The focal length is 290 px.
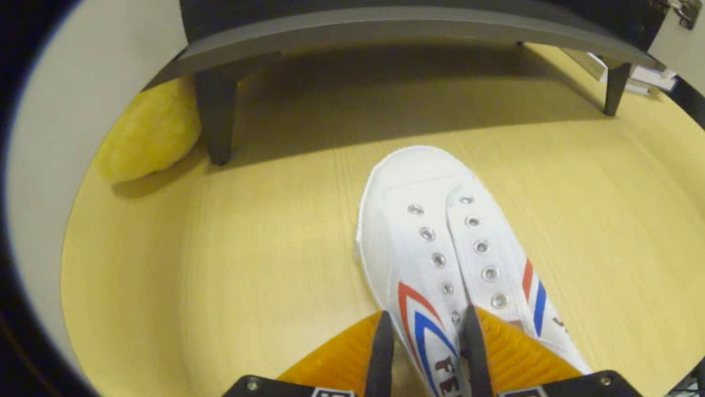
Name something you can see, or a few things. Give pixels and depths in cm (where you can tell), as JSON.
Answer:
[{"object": "white shoe", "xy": [442, 259]}, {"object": "wooden table", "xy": [233, 259], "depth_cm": 17.5}, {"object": "open shoe cabinet", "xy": [393, 28]}]

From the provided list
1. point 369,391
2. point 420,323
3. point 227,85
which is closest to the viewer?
point 369,391

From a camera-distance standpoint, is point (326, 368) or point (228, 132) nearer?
point (326, 368)

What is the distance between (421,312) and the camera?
0.394 ft

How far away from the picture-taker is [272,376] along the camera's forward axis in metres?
0.129

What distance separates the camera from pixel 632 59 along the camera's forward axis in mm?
132

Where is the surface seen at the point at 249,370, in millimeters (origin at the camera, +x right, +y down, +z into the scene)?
(-69, 112, 131)

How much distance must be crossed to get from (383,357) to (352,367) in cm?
1.4

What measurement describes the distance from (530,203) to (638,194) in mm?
129

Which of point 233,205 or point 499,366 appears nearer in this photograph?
point 499,366

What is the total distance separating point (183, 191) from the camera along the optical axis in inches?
8.49

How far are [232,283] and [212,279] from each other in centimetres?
1.8

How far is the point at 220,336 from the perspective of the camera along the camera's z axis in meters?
0.145

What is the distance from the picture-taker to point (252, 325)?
5.84 inches

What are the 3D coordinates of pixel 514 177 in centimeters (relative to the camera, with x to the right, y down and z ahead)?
(12.0, -1.8, 18.8)

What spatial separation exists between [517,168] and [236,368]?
0.841ft

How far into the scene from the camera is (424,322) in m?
0.118

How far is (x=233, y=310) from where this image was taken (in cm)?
15.5
